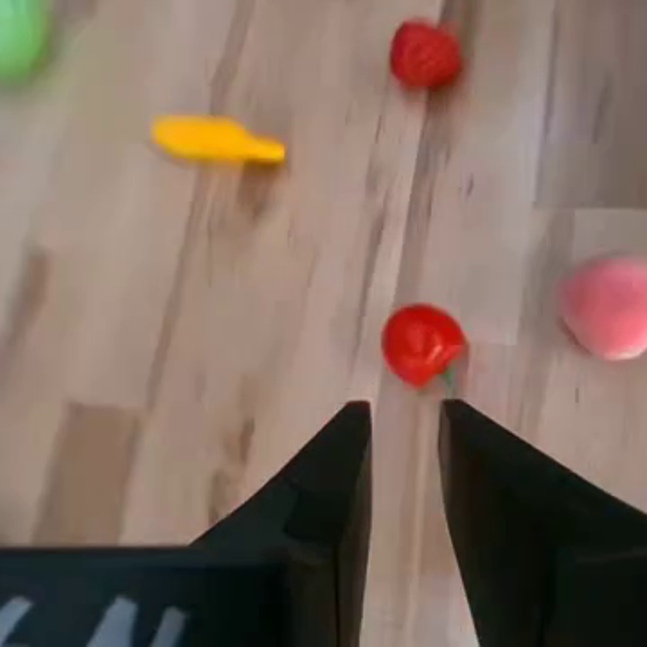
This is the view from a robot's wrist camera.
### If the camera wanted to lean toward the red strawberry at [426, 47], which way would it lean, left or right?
Right.

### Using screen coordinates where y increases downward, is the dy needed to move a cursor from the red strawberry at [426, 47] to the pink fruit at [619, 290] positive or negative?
Positive.

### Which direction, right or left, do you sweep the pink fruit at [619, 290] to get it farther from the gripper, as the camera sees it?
Right.

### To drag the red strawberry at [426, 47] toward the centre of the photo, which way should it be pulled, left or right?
Left.

